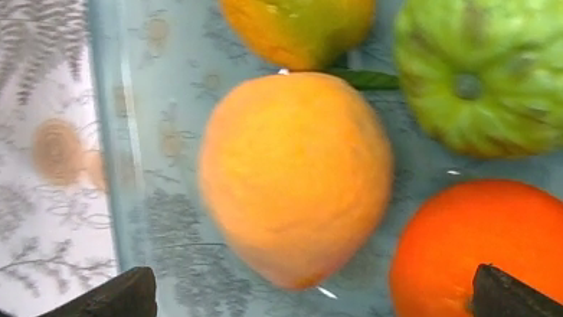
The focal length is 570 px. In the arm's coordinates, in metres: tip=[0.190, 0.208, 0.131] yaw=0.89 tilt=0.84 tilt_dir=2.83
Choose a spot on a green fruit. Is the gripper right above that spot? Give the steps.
Green fruit: pixel (514, 32)
Where the gripper would land: (415, 224)
Gap right in the picture ≈ 0.047 m
Gap up in the picture ≈ 0.066 m
Picture right, in the arm's axes = (cos(yaw), sin(yaw)) = (cos(0.89), sin(0.89)) = (0.629, 0.777)
Picture up, in the arm's axes = (-sin(yaw), cos(yaw)) = (-0.777, 0.629)
Move = gap right × picture right + gap up × picture up = 0.047 × (0.629, 0.777) + 0.066 × (-0.777, 0.629) = (-0.022, 0.078) m
Target = tip + move = (0.190, 0.208) + (-0.022, 0.078) = (0.168, 0.286) m
Length of the move = √((-0.022)² + 0.078²) = 0.081 m
Lined up (within 0.02 m)? 0.081 ≥ 0.02, so no
